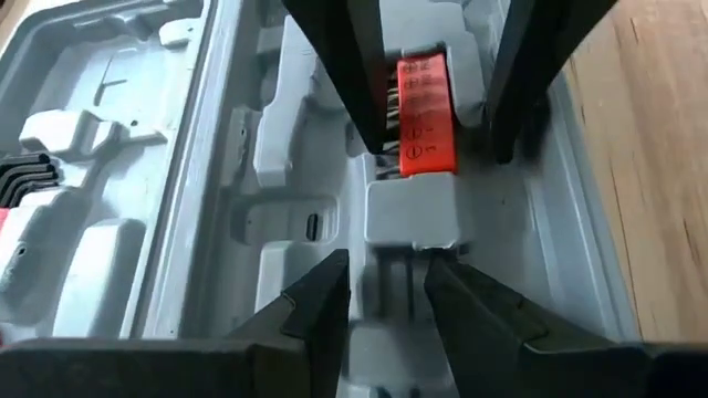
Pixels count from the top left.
How far must the fingertips go to be at the grey block at (412,210)? Reply in plain English.
Estimated at 2.1cm.
